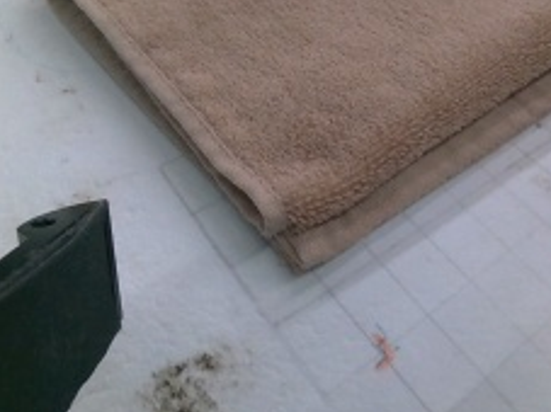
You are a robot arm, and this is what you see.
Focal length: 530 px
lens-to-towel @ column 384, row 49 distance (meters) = 0.195
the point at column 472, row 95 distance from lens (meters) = 0.184
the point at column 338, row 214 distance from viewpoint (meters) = 0.165
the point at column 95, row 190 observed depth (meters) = 0.181
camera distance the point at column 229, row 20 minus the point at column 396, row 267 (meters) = 0.039
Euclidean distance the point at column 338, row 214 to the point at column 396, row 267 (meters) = 0.025
